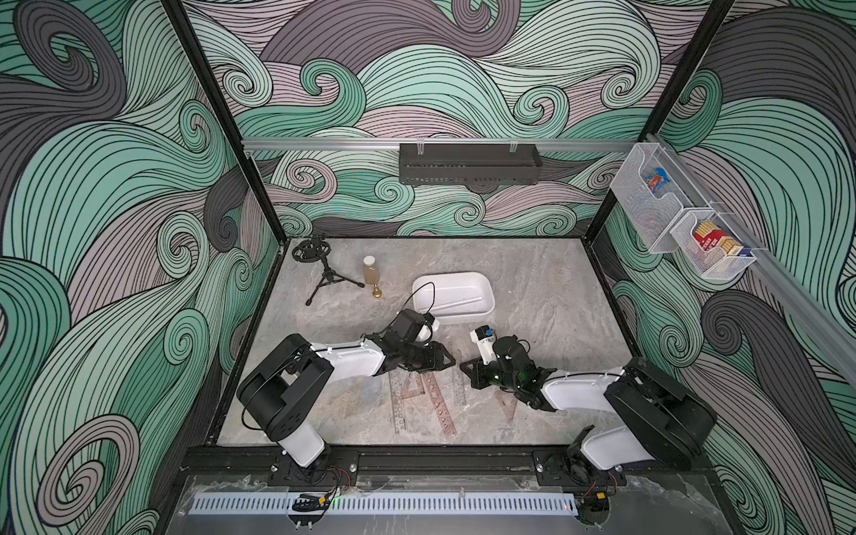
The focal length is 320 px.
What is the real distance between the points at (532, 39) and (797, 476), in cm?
103.4
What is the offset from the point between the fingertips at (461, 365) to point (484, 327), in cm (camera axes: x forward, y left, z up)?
-6.7, -5.2, 11.8
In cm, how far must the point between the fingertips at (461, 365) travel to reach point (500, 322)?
19.9
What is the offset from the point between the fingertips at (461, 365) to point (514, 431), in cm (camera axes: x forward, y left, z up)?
-8.6, -12.1, -13.8
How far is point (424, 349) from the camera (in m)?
0.793
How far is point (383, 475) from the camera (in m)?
0.742
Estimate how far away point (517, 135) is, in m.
0.972
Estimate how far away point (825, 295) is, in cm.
54.7
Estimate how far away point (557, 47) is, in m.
0.805
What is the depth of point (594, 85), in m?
0.866
